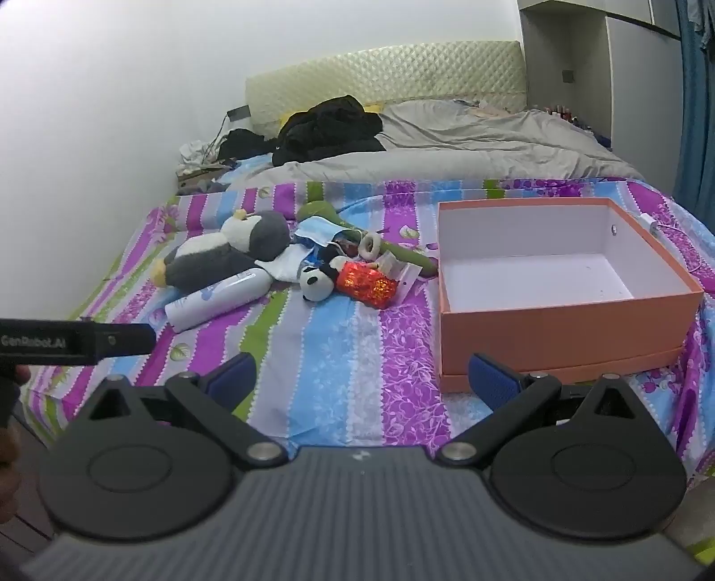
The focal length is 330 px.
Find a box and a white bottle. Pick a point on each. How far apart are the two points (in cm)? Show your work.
Box: pixel (562, 287), depth ≈ 48.0 cm
White bottle: pixel (232, 293), depth ≈ 58.0 cm
Gap across the image ≈ 57.2 cm
Depth gap = 58.0 - 48.0 = 10.0 cm
Straight-line distance = sqrt(gap across the image^2 + depth gap^2) = sqrt(57.2^2 + 10.0^2) = 58.1 cm
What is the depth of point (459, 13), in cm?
155.0
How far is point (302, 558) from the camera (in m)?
0.032
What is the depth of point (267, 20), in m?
1.647
